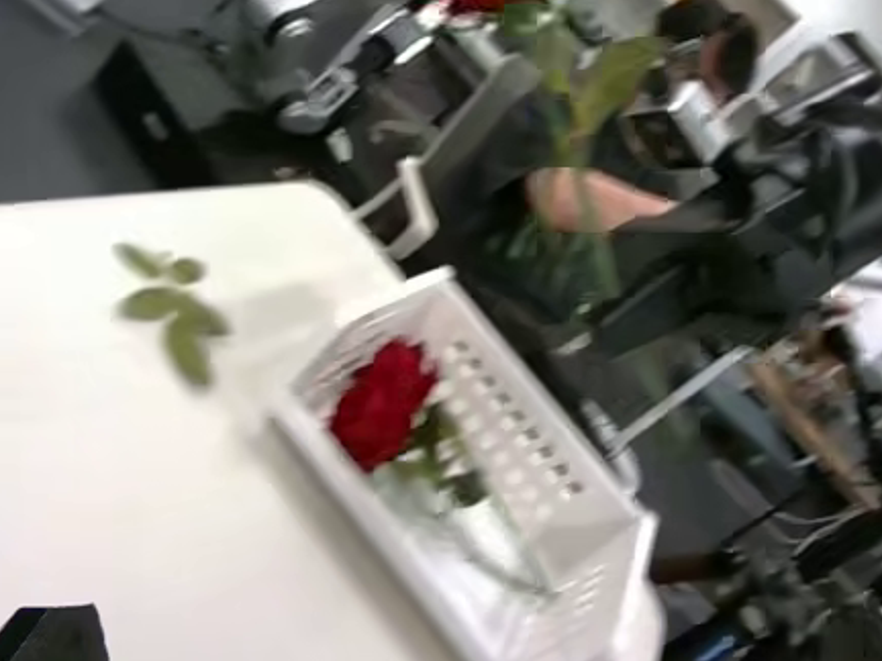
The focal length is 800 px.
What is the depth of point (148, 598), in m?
0.504
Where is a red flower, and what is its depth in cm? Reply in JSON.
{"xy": [380, 407], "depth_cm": 69.1}
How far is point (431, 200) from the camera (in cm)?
148.6
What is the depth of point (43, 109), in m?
2.027
